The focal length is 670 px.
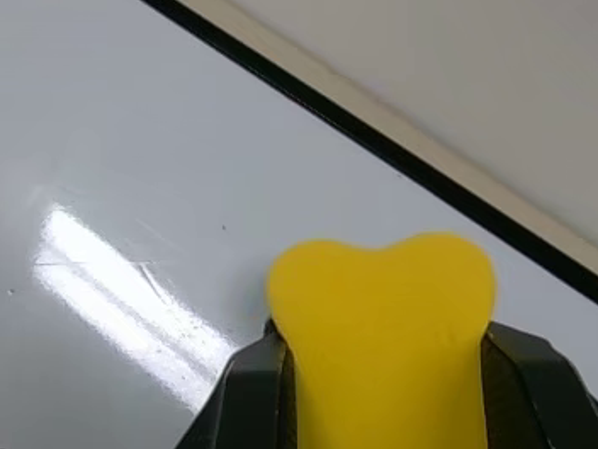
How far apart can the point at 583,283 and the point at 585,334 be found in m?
0.012

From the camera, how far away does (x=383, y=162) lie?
130 millimetres

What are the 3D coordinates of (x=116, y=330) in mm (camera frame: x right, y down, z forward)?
(-33, 20, 122)

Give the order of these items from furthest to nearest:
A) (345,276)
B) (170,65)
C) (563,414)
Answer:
(170,65) > (345,276) > (563,414)

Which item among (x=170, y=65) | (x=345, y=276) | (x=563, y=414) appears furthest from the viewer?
(x=170, y=65)

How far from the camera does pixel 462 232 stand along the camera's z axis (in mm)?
122

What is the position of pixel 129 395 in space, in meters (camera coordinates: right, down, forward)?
(-0.030, 0.030, 0.117)

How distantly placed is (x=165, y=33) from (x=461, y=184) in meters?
0.067

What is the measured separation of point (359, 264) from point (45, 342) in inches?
2.40

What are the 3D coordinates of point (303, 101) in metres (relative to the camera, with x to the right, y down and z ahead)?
(0.001, -0.024, 0.136)

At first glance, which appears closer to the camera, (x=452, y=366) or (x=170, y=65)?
(x=452, y=366)

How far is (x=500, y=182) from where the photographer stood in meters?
0.134

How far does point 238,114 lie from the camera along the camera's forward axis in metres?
0.135

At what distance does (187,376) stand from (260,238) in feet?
0.094

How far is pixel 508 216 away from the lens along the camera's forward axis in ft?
0.420

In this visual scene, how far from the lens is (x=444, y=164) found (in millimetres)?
133

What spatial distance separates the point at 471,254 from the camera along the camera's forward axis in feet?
0.332

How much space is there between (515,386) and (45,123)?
104mm

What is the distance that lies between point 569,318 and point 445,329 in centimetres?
3.2

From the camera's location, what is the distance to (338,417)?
9.3cm

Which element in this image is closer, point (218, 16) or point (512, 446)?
point (512, 446)

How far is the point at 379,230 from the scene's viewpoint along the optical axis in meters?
0.124

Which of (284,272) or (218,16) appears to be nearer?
(284,272)
